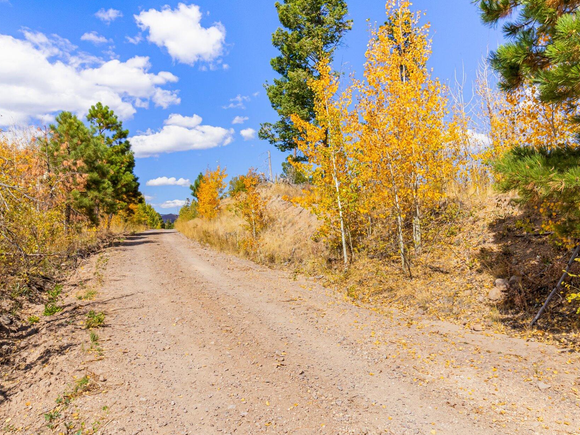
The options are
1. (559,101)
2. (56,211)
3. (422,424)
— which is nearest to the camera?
(422,424)

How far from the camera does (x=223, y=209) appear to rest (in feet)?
96.3

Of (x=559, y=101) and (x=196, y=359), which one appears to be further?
(x=196, y=359)

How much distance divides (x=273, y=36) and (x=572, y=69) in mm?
17870

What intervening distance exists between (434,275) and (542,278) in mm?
2485

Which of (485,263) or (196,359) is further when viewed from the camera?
(485,263)

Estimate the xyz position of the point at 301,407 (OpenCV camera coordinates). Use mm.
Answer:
(155, 2238, 4204)

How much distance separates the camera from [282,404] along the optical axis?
4.27 metres

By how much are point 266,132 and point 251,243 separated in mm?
7651

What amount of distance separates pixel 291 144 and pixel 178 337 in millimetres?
15450

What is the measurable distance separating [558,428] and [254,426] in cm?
313

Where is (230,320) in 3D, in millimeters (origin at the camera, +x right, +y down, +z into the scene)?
(-1198, 2102, 7296)

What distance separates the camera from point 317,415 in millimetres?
4029

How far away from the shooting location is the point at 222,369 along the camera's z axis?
5262 millimetres

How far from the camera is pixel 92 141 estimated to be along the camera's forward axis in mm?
18927

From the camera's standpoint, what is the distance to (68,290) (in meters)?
9.54

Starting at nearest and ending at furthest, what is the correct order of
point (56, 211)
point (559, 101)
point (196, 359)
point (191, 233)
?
1. point (559, 101)
2. point (196, 359)
3. point (56, 211)
4. point (191, 233)

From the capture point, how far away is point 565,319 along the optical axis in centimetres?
599

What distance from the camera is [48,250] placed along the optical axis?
11056 millimetres

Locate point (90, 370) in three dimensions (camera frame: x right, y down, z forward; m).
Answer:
(-2.85, 2.18, 5.27)

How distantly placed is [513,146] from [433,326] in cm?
365

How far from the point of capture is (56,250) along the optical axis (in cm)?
1322
